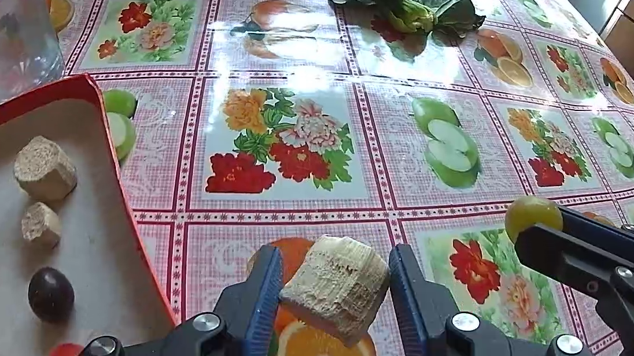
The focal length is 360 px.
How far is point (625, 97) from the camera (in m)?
0.397
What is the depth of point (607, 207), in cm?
26.0
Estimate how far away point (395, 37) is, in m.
0.332
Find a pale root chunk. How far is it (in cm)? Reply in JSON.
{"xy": [338, 290], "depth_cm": 10.1}
